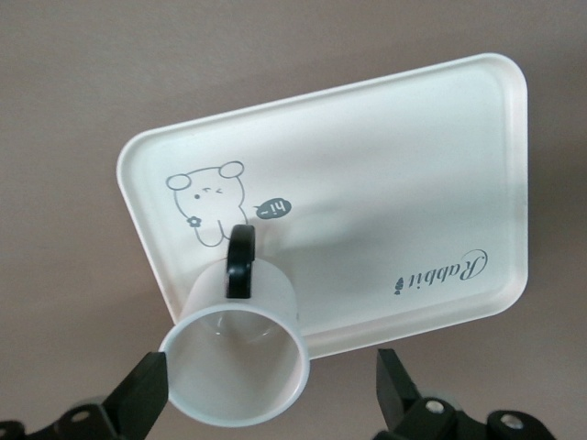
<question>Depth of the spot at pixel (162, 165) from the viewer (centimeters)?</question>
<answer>The spot at pixel (162, 165) appears at a camera distance of 26.4 centimeters.</answer>
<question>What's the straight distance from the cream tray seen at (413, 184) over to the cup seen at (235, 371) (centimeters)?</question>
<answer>The 3D distance between the cream tray seen at (413, 184) and the cup seen at (235, 371) comes to 20.3 centimeters.</answer>
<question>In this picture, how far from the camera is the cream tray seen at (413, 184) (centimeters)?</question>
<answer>The distance between the lens and the cream tray seen at (413, 184) is 28.5 centimeters.</answer>
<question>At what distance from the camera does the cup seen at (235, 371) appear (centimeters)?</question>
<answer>The distance between the lens and the cup seen at (235, 371) is 27.5 centimeters.</answer>
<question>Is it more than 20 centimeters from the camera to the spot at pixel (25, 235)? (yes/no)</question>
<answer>Yes</answer>
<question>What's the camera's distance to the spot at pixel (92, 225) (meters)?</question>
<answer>The camera sees the spot at pixel (92, 225) at a depth of 0.276 meters.</answer>
